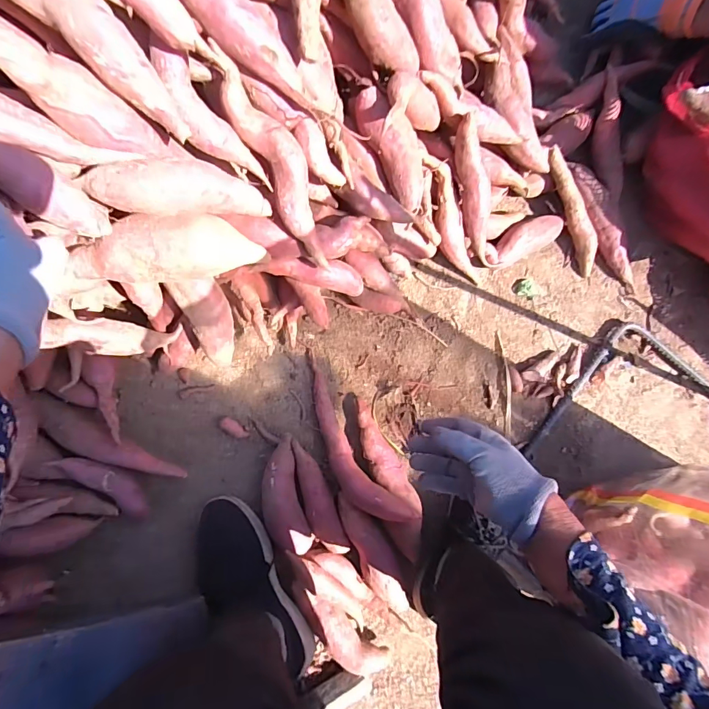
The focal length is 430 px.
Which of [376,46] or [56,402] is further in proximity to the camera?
[56,402]

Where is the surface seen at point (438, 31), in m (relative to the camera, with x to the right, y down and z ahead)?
(0.094, -0.363, 0.478)

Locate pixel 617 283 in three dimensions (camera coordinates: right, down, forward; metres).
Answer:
(0.427, -0.116, 0.693)

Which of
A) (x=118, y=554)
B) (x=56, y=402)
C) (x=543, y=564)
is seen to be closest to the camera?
(x=543, y=564)

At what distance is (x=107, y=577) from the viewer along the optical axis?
56.7cm

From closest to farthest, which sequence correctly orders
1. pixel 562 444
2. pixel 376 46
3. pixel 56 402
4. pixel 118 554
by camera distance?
pixel 376 46, pixel 56 402, pixel 118 554, pixel 562 444

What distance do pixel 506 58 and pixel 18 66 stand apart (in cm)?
54.2

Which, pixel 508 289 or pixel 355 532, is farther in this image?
pixel 508 289

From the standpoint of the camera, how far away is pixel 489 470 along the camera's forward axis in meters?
0.379

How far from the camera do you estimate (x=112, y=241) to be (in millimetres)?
384

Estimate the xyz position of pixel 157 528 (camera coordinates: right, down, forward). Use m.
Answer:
(-0.270, 0.238, 0.583)

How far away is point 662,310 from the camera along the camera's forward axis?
70.6cm

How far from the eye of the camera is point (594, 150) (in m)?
0.678

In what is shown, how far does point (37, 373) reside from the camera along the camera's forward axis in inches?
19.58

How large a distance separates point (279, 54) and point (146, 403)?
1.453ft

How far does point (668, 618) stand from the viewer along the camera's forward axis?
0.384 metres

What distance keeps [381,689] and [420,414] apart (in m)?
0.379

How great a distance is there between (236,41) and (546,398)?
0.584 metres

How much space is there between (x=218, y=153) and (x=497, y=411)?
49.9 cm

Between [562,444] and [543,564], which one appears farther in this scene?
[562,444]

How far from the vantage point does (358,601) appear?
0.580 metres

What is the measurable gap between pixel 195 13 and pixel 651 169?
0.671 metres

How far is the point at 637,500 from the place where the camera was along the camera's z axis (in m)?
0.463
